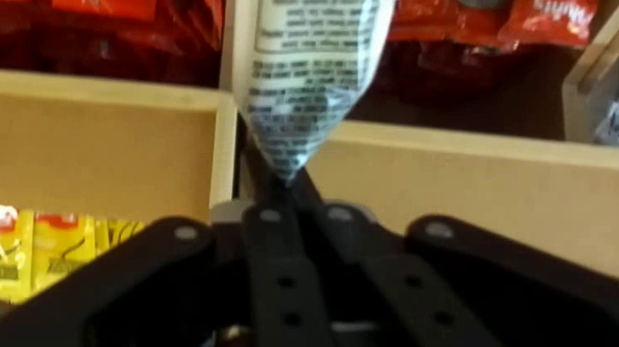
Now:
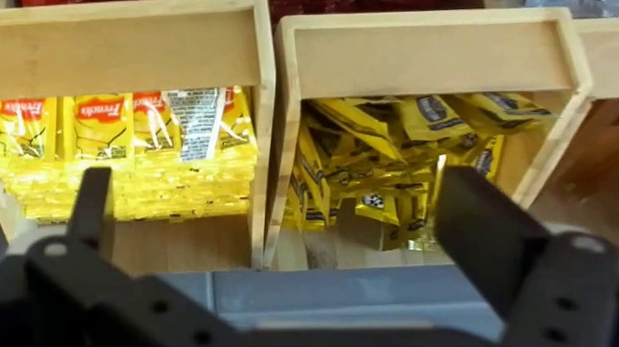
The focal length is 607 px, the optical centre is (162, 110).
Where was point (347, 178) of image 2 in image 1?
hidden
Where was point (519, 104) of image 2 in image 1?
hidden
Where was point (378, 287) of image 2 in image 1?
out of view
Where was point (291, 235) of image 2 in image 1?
hidden
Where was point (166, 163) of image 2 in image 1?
hidden
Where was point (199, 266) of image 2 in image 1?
out of view
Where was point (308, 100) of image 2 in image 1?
hidden
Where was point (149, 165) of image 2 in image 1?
hidden
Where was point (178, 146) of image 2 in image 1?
hidden
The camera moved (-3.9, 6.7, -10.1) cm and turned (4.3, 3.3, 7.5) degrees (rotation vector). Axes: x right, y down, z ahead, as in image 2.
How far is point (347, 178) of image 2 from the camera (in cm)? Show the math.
Match in image 1: hidden, so can't triangulate
Depth ~ 35.4 cm
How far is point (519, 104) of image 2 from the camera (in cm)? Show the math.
Match in image 1: hidden, so can't triangulate
Depth ~ 31.7 cm
